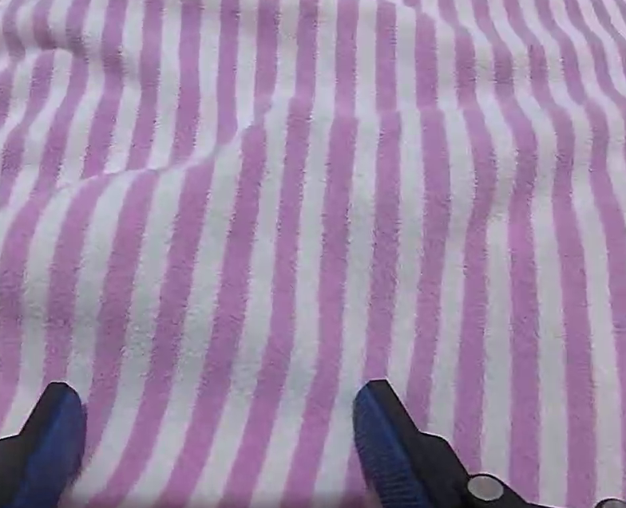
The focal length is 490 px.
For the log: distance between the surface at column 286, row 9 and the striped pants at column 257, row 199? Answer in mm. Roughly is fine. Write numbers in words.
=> Eighty-one millimetres.
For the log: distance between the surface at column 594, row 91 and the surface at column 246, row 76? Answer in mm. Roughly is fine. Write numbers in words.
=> One hundred nineteen millimetres.
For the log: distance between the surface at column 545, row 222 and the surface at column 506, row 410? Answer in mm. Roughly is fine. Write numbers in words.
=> Fifty-one millimetres.
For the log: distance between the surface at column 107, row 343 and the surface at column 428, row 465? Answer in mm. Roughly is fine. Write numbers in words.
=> Seventy-seven millimetres.
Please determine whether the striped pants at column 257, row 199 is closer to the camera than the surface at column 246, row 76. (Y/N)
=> Y.
